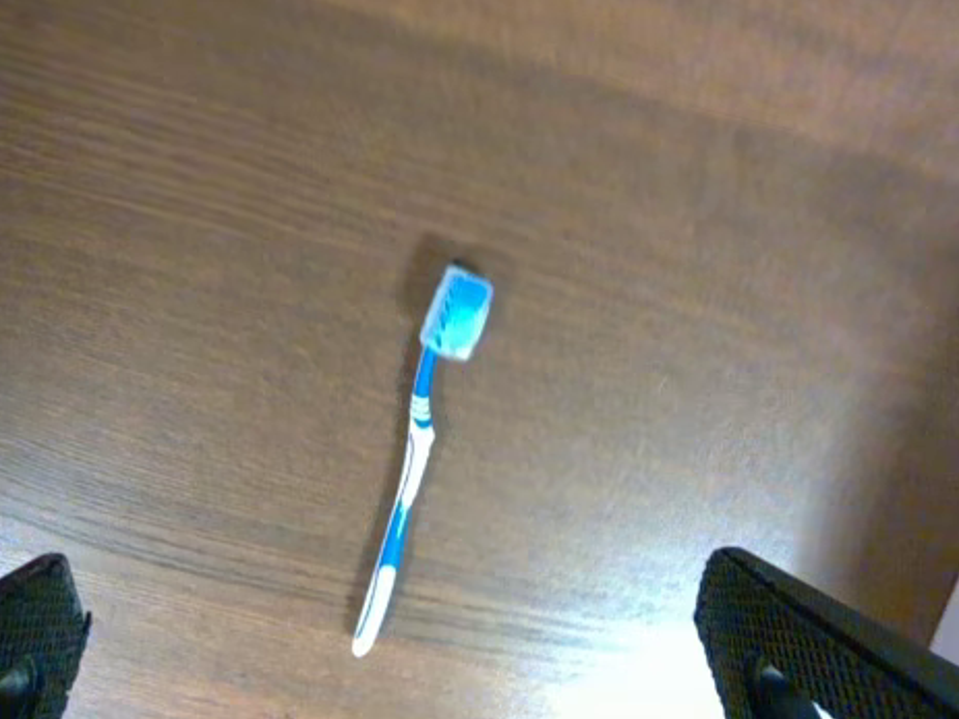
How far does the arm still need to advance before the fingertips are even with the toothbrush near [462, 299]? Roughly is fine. 8 inches
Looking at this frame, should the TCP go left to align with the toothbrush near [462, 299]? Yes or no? no
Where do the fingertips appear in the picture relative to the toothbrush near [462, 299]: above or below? below
